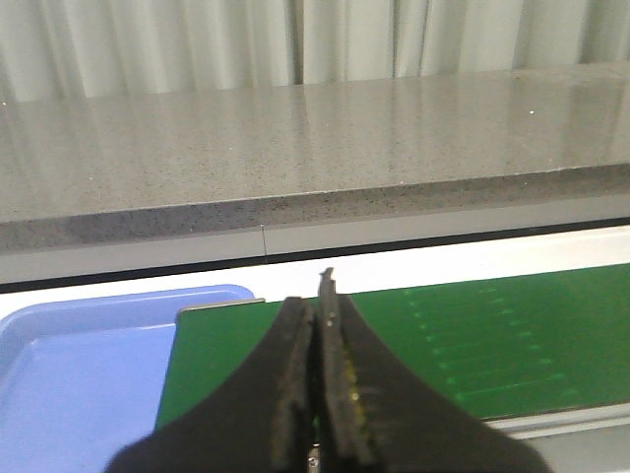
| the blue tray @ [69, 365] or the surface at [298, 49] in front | The blue tray @ [69, 365]. |
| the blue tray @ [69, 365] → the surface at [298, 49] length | 936 mm. |
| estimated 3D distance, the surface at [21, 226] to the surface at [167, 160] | 223 mm. |
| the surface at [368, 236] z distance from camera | 634 mm. |
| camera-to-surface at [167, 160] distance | 727 mm. |
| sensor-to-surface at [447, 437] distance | 63 mm. |
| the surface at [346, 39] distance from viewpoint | 1191 mm. |
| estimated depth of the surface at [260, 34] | 1164 mm. |
